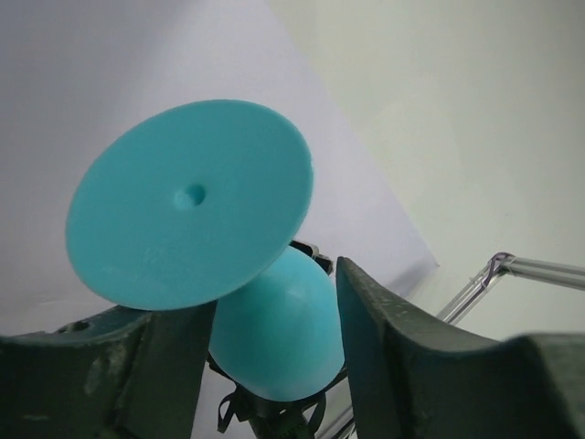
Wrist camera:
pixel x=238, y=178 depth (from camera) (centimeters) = 11.2
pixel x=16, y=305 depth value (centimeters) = 61.0
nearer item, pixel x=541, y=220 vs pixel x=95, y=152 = pixel x=95, y=152
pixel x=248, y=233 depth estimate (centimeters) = 9.9
